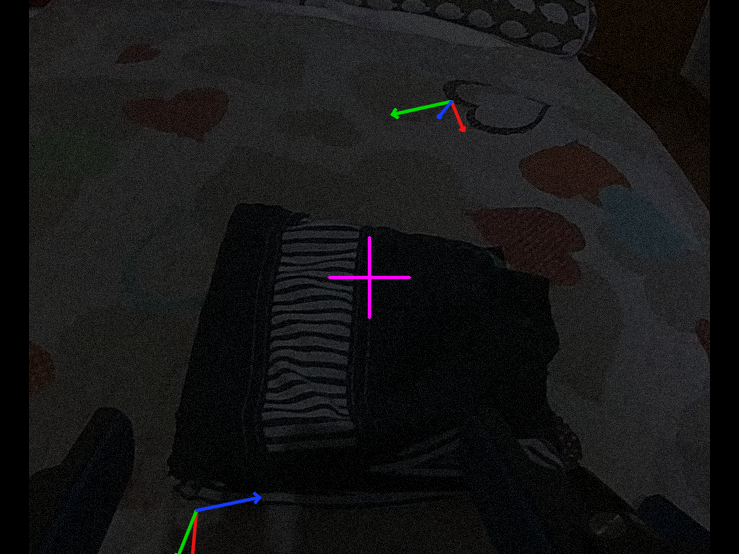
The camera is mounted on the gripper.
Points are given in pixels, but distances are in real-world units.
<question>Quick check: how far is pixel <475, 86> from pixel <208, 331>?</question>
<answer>I'd say 0.449 metres.</answer>
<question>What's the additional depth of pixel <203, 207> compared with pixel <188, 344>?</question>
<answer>Pixel <203, 207> sits 0.080 metres further back.</answer>
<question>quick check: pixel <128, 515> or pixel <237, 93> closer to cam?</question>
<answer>Looks like pixel <128, 515>.</answer>
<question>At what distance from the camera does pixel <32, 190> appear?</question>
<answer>0.321 metres or so.</answer>
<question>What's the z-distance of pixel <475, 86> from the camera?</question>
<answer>Roughly 0.561 metres from the viewpoint.</answer>
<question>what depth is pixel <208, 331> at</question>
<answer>The camera is 0.227 metres from pixel <208, 331>.</answer>
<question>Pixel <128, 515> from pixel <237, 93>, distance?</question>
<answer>About 0.384 metres apart.</answer>
